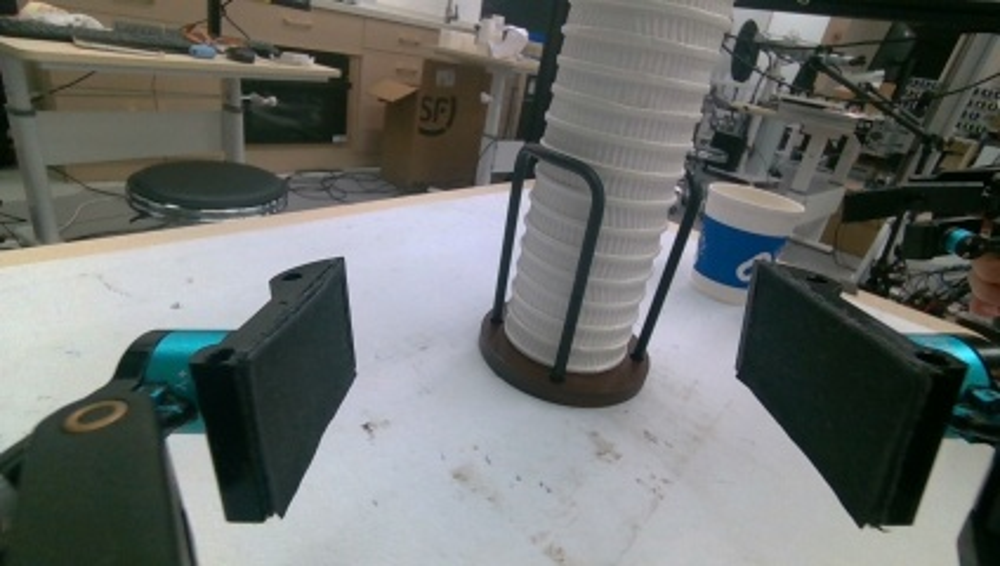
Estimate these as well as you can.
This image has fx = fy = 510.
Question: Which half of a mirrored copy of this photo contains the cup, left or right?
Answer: left

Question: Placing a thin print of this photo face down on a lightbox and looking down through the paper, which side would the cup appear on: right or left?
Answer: left

